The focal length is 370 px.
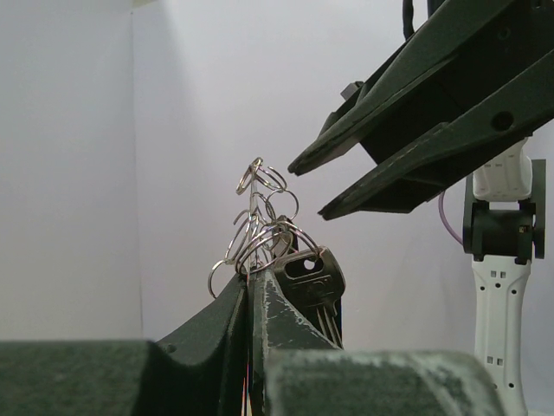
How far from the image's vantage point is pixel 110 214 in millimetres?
900

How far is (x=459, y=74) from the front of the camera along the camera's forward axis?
0.540 feet

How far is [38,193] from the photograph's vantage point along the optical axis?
0.72 m

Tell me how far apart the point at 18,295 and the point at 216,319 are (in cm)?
76.7

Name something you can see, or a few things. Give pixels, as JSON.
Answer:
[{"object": "keys", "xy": [315, 274]}]

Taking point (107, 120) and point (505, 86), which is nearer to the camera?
point (505, 86)

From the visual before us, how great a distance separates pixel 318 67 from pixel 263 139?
19.7cm

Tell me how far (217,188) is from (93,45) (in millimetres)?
434

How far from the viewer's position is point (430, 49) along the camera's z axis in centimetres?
15.2

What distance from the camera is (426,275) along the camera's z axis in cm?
74.9

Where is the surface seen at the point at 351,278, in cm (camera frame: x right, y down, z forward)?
(16.0, 15.2, 80.2)

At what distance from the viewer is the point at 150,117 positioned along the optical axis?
3.158 ft

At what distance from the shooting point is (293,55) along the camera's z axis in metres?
0.82

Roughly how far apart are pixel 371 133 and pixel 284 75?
69.6 cm

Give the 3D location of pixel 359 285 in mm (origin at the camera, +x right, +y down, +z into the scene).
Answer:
(177, 166, 797)

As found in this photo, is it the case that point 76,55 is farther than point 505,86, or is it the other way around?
point 76,55

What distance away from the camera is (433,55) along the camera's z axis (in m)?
0.15

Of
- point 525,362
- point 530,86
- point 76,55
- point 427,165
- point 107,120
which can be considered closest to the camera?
point 530,86
